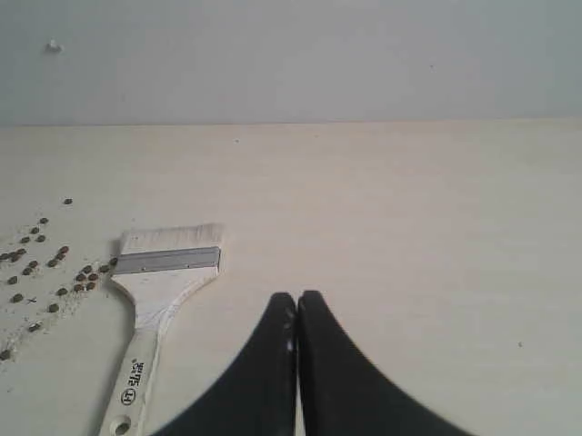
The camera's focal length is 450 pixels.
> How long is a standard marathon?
About 42.2 kilometres
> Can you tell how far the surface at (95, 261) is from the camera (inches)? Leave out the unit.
17.0
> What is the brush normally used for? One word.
Painting
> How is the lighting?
The lighting is soft and fairly even, without harsh shadows.
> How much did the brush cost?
Can't tell from the photo
